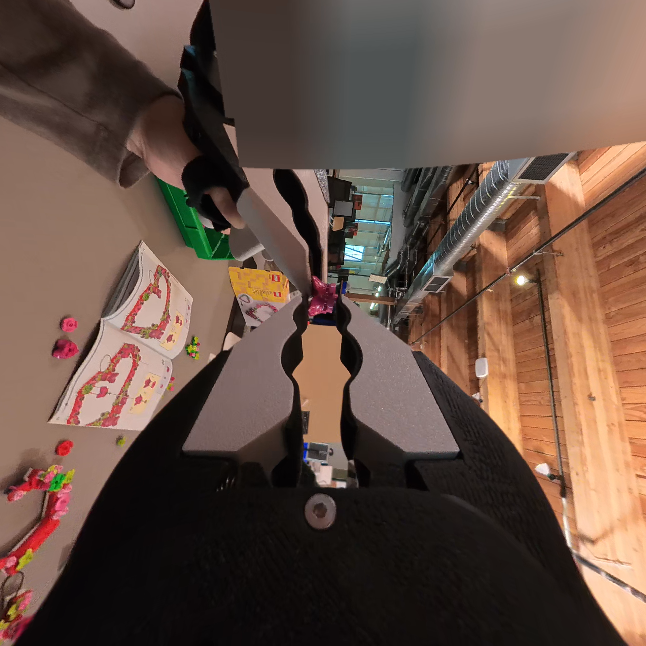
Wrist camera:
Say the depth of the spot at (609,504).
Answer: Around 199.3 cm.
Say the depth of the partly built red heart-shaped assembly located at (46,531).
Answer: Around 28.6 cm.
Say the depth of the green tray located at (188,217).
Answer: Around 43.2 cm.
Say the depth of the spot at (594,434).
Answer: Around 213.1 cm.
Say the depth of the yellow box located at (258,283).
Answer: Around 71.1 cm.
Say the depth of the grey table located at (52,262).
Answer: Around 27.7 cm.
